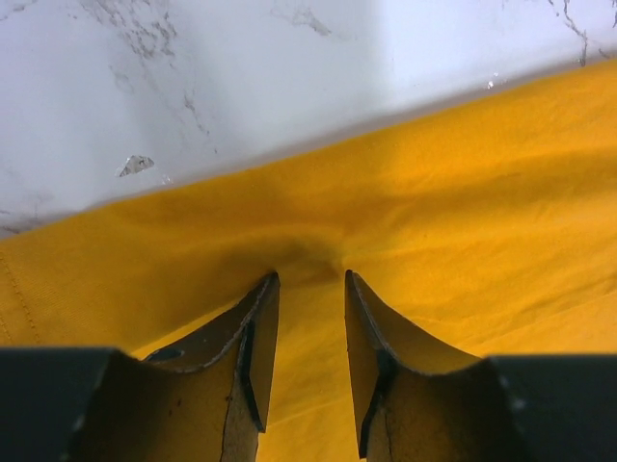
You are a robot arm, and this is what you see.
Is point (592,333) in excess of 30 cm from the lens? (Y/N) N
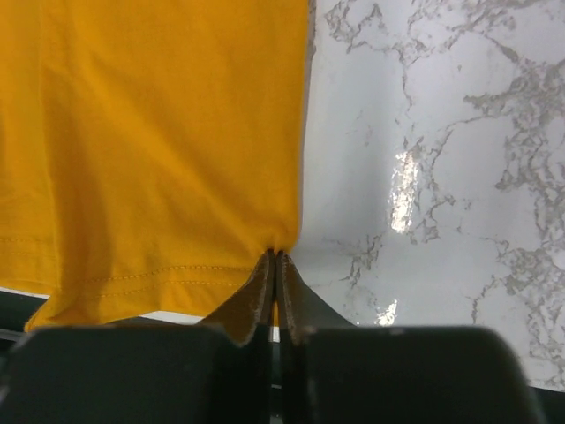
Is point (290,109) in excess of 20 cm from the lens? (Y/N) N
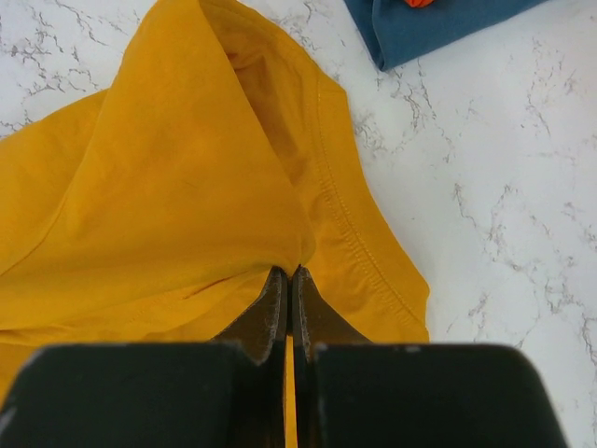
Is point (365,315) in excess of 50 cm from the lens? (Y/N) N
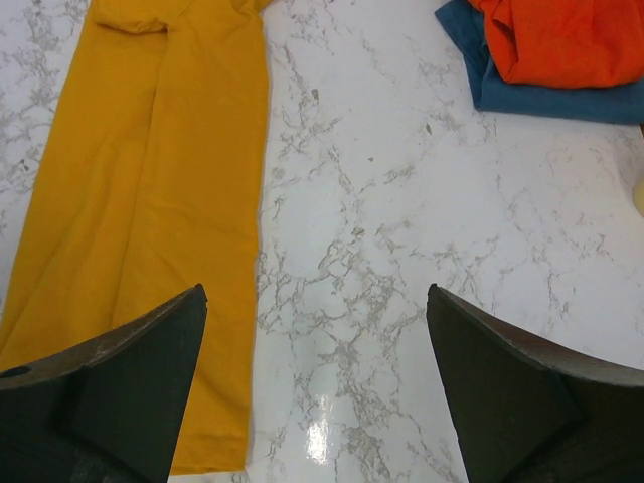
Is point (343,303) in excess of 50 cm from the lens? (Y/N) N
